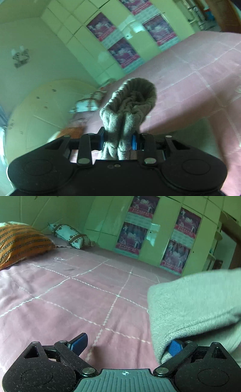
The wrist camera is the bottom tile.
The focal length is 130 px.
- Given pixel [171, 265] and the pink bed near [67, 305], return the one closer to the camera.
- Closer: the pink bed near [67, 305]
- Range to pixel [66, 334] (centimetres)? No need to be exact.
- The depth is 16 centimetres.
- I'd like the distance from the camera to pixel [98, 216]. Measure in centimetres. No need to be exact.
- Maybe 171 centimetres.
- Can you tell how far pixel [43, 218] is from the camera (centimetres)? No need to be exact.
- Roughly 82 centimetres from the viewpoint.
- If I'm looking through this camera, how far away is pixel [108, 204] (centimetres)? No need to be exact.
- Its depth is about 162 centimetres.
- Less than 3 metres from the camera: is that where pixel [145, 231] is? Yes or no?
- Yes
